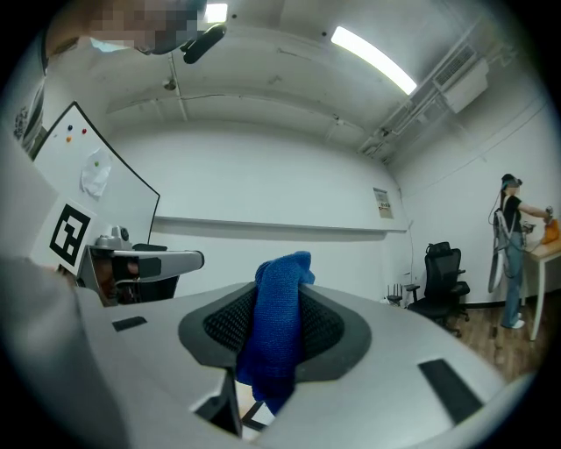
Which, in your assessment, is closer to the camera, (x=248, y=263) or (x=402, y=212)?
(x=248, y=263)

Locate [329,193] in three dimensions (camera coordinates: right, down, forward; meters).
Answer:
(0.629, -0.366, 1.606)

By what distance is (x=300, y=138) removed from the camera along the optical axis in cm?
177.8

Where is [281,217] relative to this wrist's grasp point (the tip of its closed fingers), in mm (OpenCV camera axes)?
(30, -106, 1253)

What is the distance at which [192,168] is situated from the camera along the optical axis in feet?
4.160

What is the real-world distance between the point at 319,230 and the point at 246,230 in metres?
0.871

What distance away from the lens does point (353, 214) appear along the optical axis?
5.296 feet

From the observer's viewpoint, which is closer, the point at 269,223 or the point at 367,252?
the point at 269,223

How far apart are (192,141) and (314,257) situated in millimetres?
2088

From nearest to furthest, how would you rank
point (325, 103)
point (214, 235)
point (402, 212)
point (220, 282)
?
point (220, 282), point (214, 235), point (325, 103), point (402, 212)

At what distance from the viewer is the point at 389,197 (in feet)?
6.435

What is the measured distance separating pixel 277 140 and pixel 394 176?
2.435 metres

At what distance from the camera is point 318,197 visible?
5.065 feet

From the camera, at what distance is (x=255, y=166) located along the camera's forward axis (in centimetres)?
145.6

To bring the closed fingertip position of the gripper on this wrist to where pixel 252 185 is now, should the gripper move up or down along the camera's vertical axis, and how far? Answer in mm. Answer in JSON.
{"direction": "up", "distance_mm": 447}

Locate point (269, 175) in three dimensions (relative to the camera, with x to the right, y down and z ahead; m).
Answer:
(-0.114, -0.528, 1.463)

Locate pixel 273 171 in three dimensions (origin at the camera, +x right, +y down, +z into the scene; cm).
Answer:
(-7.6, -59.3, 149.4)

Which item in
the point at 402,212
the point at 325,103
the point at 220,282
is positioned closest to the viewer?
the point at 220,282

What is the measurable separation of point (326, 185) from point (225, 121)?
1696 mm

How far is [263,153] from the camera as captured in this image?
1.534 meters

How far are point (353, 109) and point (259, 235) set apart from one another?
7.526 feet

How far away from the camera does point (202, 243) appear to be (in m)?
1.248

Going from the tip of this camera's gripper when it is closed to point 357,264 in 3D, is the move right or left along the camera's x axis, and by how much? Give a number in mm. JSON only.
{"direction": "right", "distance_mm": 1047}

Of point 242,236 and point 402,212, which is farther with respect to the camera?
point 402,212

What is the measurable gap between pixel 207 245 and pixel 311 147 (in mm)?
1882

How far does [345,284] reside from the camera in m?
1.470

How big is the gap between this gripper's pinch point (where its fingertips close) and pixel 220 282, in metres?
1.330
